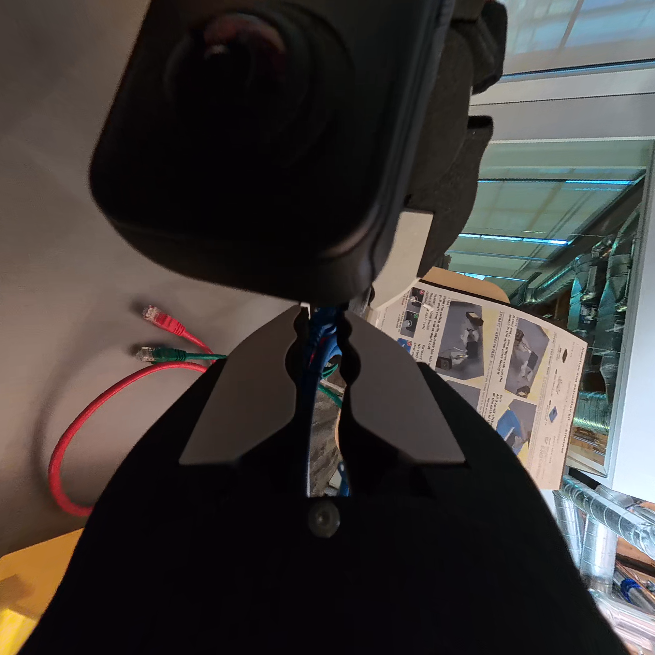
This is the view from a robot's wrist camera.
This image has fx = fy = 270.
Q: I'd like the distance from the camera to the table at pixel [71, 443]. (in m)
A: Roughly 0.206 m.
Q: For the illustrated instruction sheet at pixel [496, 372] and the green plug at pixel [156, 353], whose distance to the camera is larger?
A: The illustrated instruction sheet is the farther one.
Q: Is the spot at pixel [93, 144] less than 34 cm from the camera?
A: Yes.
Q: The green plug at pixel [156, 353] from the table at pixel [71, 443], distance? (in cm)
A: approx 8.4 cm
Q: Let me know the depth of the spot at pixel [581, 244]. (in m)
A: 4.408 m, roughly.
